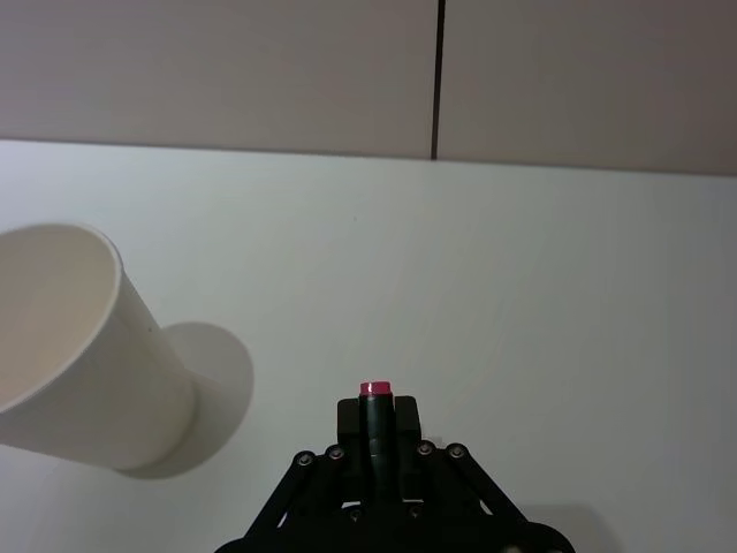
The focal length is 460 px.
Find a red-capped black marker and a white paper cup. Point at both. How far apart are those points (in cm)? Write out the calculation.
Red-capped black marker: pixel (377, 421), depth ≈ 15.4 cm
White paper cup: pixel (98, 392), depth ≈ 17.0 cm
Difference in the image plane ≈ 10.5 cm
Depth difference = 17.0 − 15.4 = 1.6 cm
Straight-line distance = √(difference in the image plane² + depth difference²) = √(10.5² + 1.6²) = 10.6 cm
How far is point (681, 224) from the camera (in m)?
0.310
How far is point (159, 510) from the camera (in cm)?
23.3
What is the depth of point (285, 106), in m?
0.346
